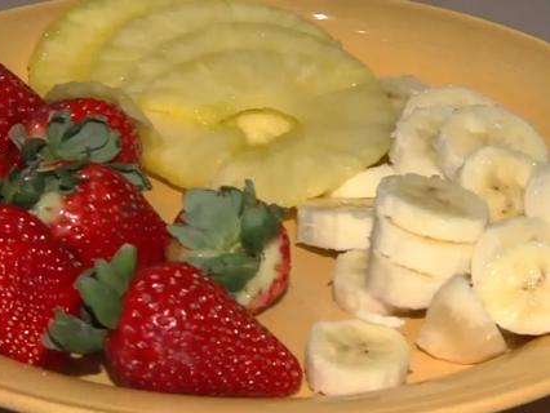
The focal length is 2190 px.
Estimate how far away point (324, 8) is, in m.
0.685
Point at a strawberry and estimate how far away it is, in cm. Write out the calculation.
Location: (176, 333)
Edge pixels: (57, 312), (300, 374)
Size in the image = √((300 − 57)² + (374 − 312)²) = 251 px
Actual size ≈ 5.8 cm
Depth = focal length × actual size ÷ size in the image = 2190 × 5.8 ÷ 251 = 50.6 cm
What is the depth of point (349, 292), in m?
0.568
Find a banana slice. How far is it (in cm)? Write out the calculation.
Location: (431, 208)
Edge pixels: (377, 191), (486, 222)
Size in the image = √((486 − 377)² + (222 − 191)²) = 113 px
Actual size ≈ 2.9 cm
Depth = focal length × actual size ÷ size in the image = 2190 × 2.9 ÷ 113 = 56.2 cm
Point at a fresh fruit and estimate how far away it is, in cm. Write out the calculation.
Location: (280, 97)
Edge pixels: (154, 120), (391, 120)
Size in the image = 391 − 154 = 237 px
Actual size ≈ 6.7 cm
Depth = focal length × actual size ÷ size in the image = 2190 × 6.7 ÷ 237 = 61.9 cm
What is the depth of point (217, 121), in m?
0.622
